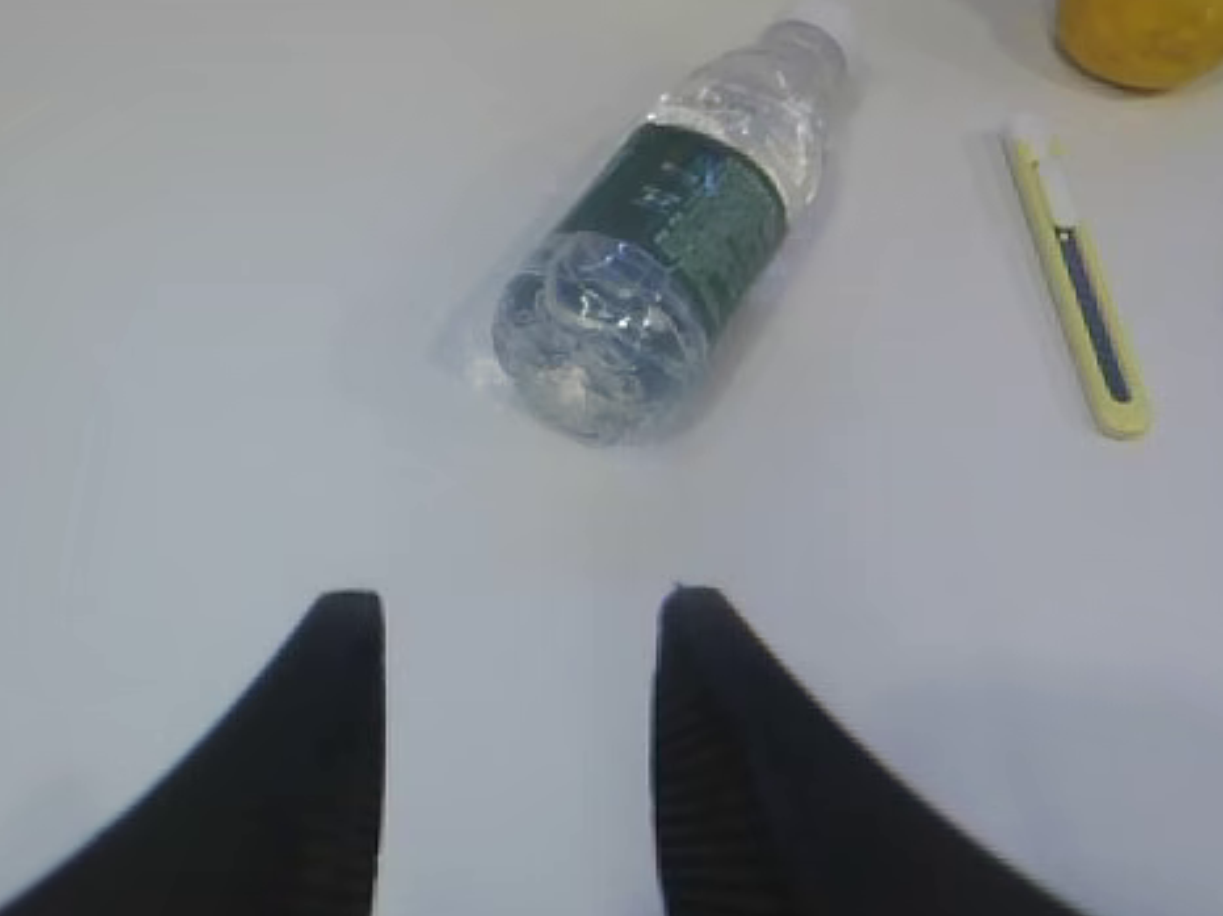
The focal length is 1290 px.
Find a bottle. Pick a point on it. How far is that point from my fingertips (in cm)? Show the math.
Where the fingertips would meet: at (519, 683), depth ≈ 12.0 cm
Bottle: at (612, 318), depth ≈ 35.5 cm
Forward = object depth − fingertip depth = 35.5 − 12.0 = 23.5 cm
Right of the fingertips ≈ 3.0 cm
Down from the fingertips ≈ -3.8 cm
Distance = √(forward² + right² + down²) = √(23.5² + 3.0² + (-3.8)²) = 24.0 cm
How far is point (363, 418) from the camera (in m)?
0.398
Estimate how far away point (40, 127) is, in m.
0.475
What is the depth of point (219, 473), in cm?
38.7
